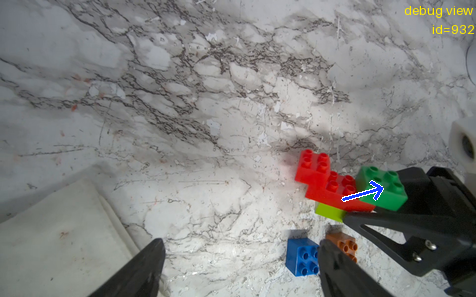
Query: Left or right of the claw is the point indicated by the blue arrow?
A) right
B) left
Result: A
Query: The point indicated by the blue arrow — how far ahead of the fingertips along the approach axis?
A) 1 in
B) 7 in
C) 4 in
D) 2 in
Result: D
